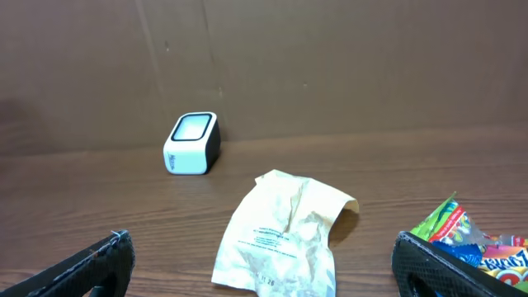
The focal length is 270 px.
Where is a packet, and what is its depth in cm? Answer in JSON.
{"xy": [274, 262], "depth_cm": 26.8}
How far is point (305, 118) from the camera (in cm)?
60.8
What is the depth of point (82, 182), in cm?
55.4
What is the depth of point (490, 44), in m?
0.502
